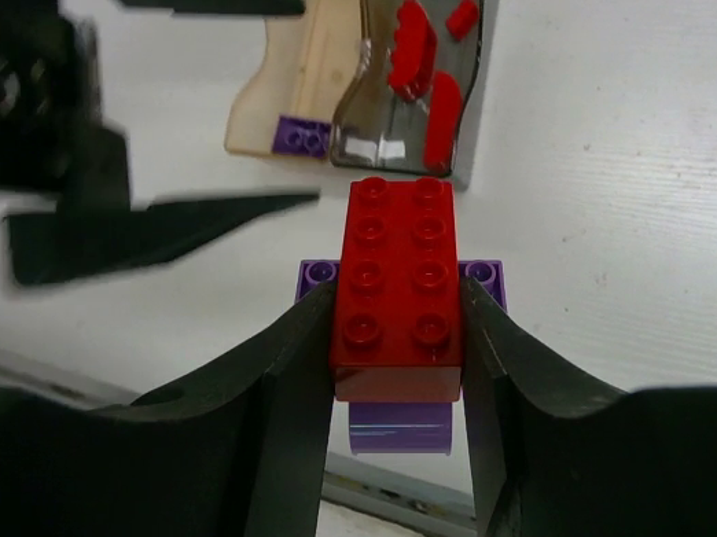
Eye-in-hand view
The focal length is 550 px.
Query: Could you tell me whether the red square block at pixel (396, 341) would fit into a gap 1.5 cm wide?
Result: no
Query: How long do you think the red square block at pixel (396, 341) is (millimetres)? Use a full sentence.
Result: The longest measurement of the red square block at pixel (396, 341) is around 63 mm.
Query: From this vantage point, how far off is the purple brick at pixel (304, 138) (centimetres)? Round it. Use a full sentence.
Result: The purple brick at pixel (304, 138) appears at a camera distance of 40 cm.
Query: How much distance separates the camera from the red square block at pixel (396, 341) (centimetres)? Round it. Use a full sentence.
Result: In camera coordinates, the red square block at pixel (396, 341) has a depth of 13 cm.
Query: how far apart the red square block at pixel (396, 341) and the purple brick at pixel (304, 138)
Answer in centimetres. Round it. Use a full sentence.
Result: The purple brick at pixel (304, 138) lies at a distance from the red square block at pixel (396, 341) of about 30 cm.
